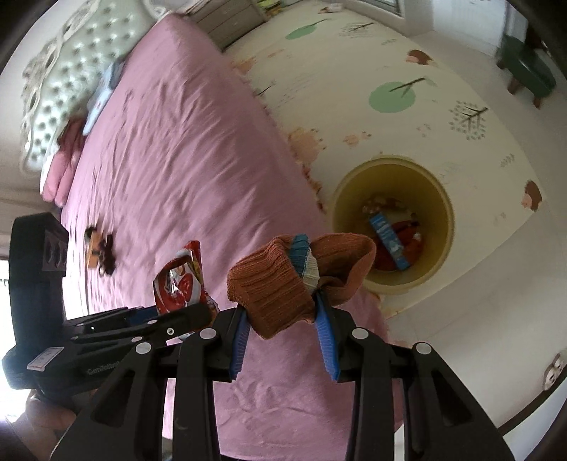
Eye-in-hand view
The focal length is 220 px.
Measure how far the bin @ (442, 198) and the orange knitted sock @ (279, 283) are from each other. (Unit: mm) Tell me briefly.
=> approx 426 millimetres
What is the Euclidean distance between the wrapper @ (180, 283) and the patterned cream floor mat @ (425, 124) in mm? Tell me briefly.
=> Best guess: 859 millimetres.
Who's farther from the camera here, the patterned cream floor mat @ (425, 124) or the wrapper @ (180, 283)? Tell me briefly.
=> It's the patterned cream floor mat.
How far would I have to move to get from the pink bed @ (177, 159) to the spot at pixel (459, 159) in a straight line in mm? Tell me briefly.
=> Roughly 827 millimetres in a straight line.
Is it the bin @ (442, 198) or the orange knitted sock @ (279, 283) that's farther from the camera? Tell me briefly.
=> That's the bin.
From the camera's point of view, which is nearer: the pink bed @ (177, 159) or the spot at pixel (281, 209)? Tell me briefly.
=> The spot at pixel (281, 209) is closer.
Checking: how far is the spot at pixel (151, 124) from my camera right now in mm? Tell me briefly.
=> The depth is 383 millimetres.
